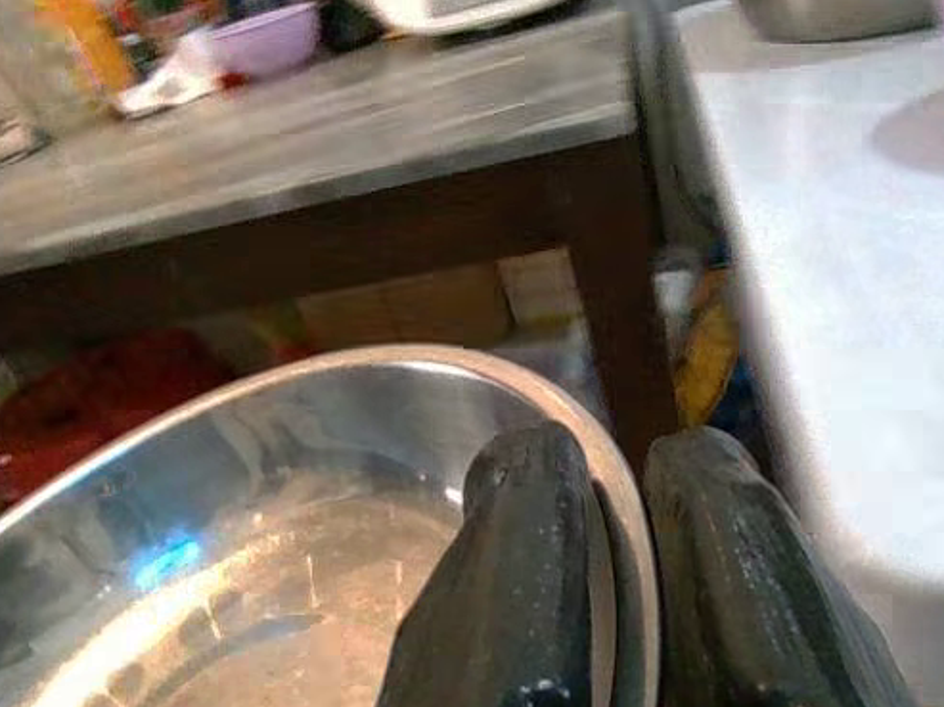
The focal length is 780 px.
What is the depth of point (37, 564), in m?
0.172
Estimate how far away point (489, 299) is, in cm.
111.7
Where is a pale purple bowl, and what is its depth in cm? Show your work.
Position in the image: (272, 43)
Endpoints: (218, 59), (319, 30)
Size in the image = √((319 - 218)² + (59 - 30)²) = 105 px
Actual size ≈ 13.0 cm
Depth = focal length · actual size / size in the image = 780 · 13.0 / 105 = 96.6 cm
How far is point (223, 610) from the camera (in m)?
0.172
